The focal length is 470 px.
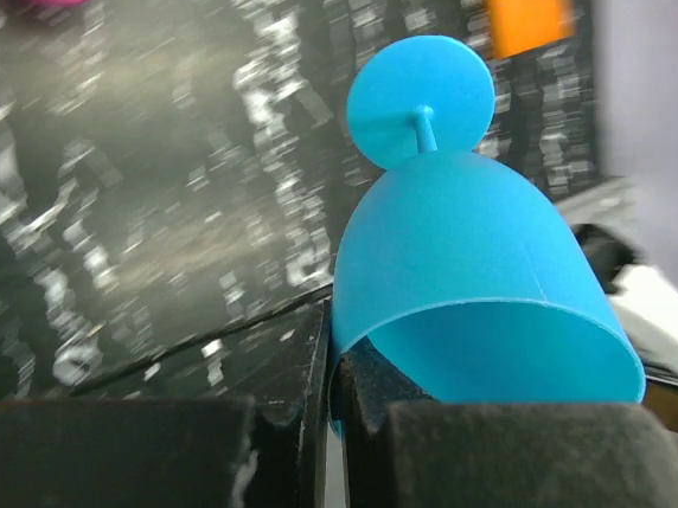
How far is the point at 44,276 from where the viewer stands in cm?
33.8

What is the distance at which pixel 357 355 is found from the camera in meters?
0.100

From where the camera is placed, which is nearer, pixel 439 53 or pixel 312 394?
pixel 312 394

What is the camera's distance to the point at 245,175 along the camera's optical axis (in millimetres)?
406

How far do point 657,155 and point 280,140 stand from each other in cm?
58.6

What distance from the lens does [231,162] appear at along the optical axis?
0.397 meters

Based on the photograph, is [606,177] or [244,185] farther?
[606,177]

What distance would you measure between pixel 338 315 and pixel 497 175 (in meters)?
0.060

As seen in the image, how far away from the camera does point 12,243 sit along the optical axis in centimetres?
32.4

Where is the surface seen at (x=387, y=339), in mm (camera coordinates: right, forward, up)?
(16, 154, -28)

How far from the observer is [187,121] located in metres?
0.373

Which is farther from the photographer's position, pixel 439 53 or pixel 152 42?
pixel 152 42

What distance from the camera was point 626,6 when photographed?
0.637 meters

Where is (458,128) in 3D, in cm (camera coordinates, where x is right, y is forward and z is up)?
(6.0, 23.4, 6.3)

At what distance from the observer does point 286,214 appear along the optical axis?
43.2 centimetres

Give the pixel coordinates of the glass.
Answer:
(479, 265)

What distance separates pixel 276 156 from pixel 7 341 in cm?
25.3

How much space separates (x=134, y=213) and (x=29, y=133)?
8.7cm
